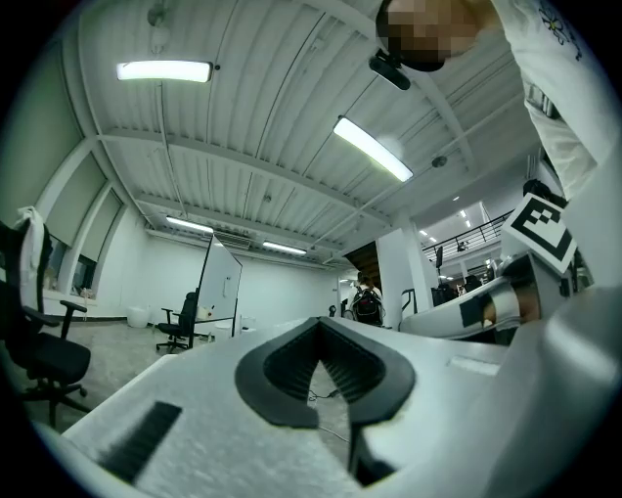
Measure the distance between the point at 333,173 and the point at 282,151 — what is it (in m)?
0.813

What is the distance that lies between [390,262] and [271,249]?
344.7cm

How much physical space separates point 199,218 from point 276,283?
2812mm

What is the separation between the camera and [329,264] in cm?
510.7

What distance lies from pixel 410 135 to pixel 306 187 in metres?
1.565

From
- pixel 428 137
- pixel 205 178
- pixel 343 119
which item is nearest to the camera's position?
pixel 343 119

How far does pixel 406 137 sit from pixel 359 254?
3.356 meters

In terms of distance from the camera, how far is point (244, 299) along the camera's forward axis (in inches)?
153.95

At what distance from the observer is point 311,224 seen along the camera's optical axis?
3354mm

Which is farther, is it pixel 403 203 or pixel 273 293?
pixel 273 293

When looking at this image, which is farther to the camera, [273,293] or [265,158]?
[273,293]

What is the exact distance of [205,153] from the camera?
1.448m

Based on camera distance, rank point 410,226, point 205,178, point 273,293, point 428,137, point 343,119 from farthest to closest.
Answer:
point 273,293 → point 410,226 → point 205,178 → point 428,137 → point 343,119

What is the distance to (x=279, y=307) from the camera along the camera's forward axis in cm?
427.9

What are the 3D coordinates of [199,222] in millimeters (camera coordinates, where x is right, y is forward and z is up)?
(-2795, 3172, 652)

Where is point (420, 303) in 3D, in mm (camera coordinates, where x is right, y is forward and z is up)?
(1788, 2013, -912)

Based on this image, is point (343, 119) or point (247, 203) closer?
point (343, 119)

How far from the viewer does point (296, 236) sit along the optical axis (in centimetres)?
369.9

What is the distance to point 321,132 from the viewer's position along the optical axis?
147.9cm

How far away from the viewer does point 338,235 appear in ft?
12.542

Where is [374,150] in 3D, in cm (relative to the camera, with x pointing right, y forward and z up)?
(66.1, 131.3, 105.0)

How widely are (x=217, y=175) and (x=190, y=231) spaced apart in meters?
2.408

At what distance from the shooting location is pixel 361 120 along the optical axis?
4.246 feet
